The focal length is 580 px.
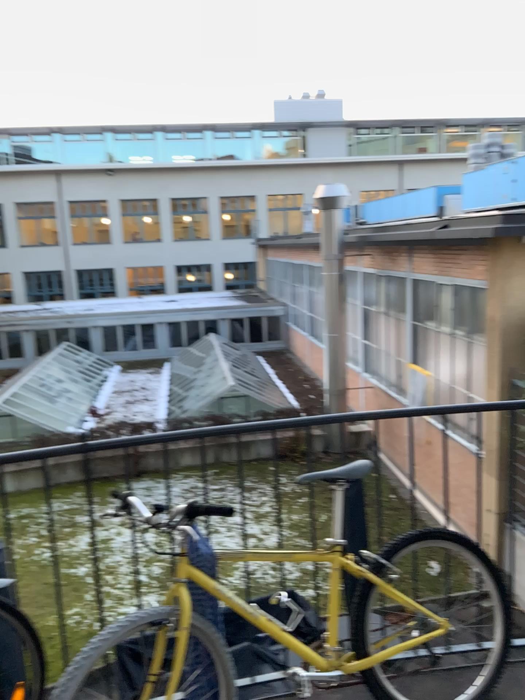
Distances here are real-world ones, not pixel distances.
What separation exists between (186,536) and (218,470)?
29 centimetres

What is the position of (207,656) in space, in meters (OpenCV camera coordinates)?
(-0.17, 1.02, 1.89)

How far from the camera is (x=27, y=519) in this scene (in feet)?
6.16

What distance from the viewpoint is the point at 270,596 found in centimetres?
190

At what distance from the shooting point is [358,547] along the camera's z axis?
6.69 feet

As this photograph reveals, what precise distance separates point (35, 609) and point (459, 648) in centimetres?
150

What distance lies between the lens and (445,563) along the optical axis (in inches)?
84.4

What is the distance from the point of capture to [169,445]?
196 centimetres

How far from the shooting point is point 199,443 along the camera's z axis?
1.99 meters

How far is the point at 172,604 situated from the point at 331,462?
0.72 m

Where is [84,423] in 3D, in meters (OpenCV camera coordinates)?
(-0.58, 0.27, 1.94)

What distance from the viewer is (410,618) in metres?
1.99

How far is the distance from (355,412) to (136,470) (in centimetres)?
79

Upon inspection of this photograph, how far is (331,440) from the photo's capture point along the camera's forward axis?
211 centimetres

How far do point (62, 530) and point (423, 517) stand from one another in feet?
4.15

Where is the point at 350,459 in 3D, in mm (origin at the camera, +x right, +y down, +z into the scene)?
(320, 423, 2113)

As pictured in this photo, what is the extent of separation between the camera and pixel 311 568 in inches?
77.8
